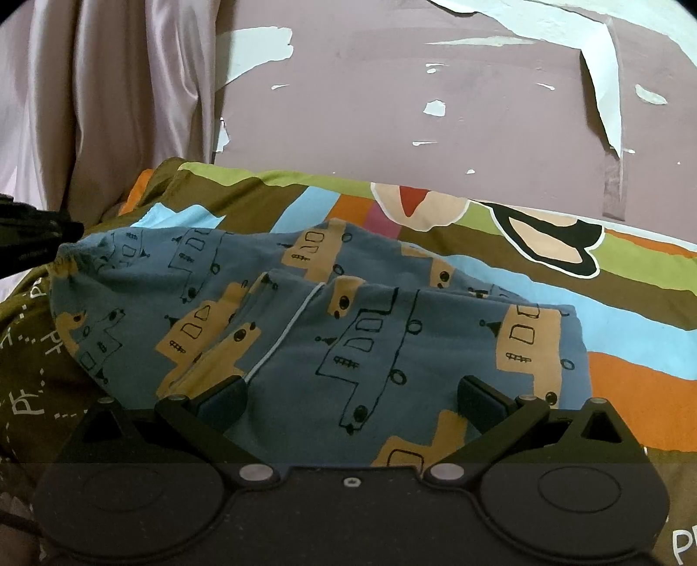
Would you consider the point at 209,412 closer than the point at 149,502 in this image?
No

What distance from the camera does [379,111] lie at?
376mm

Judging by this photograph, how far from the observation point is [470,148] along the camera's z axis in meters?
0.375

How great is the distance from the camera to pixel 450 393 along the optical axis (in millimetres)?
149

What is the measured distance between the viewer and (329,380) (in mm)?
159

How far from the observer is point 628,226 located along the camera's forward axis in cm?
35.4

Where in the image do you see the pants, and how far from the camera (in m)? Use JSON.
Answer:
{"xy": [348, 331], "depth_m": 0.187}

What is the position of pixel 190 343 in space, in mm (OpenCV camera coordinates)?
(-105, 27, 191)

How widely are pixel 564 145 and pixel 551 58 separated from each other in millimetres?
121

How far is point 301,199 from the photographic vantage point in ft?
1.119

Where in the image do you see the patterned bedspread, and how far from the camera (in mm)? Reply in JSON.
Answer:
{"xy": [631, 278], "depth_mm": 238}

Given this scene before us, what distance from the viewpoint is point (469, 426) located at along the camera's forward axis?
0.136 meters

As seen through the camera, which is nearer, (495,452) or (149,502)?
(149,502)

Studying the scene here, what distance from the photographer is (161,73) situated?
32.1cm

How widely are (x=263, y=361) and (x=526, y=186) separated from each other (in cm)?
40.2

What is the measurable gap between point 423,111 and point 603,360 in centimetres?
35.4

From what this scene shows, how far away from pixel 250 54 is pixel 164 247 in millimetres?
330

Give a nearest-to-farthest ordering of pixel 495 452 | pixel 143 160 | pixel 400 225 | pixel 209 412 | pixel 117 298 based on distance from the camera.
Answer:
pixel 495 452
pixel 209 412
pixel 117 298
pixel 400 225
pixel 143 160

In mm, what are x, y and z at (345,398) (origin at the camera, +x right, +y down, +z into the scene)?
(-4, 46, 150)
